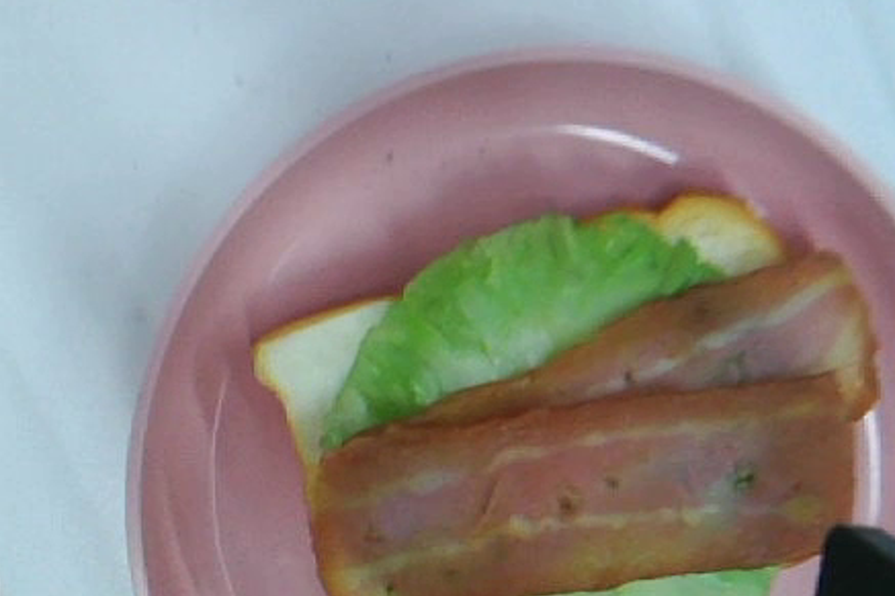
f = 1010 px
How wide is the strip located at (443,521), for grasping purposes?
Approx. 1.7 inches.

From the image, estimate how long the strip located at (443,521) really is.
Approx. 5.0 inches.

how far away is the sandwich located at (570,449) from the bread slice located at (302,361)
Approx. 2.6 inches.

